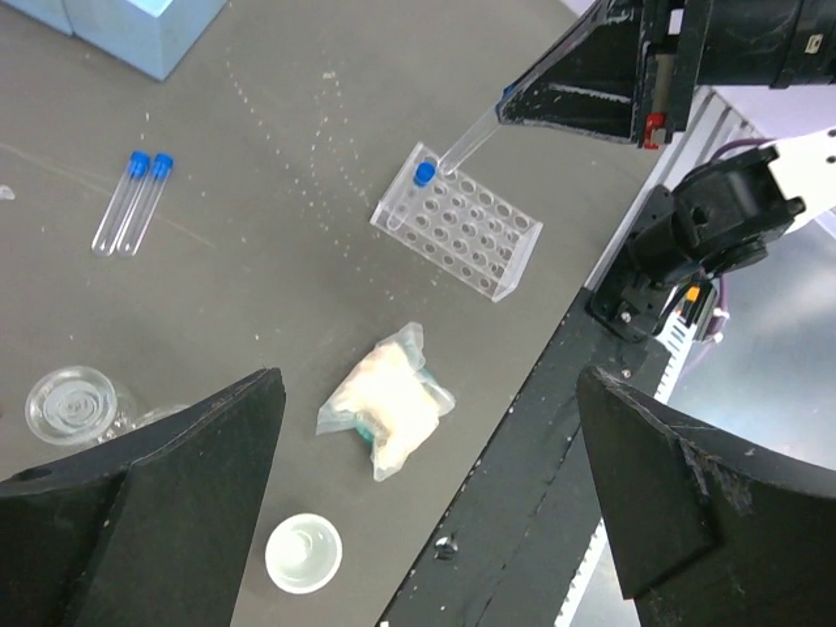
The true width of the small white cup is 0.046m.
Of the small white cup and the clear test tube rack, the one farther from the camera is the clear test tube rack.
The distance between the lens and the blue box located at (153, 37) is 0.369m.
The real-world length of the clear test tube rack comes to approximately 0.142m.
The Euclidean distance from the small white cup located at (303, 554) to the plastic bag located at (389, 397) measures 0.113m.
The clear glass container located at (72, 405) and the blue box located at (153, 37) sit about 0.267m from each other.
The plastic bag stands 0.036m high.
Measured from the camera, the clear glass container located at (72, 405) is 0.324m away.
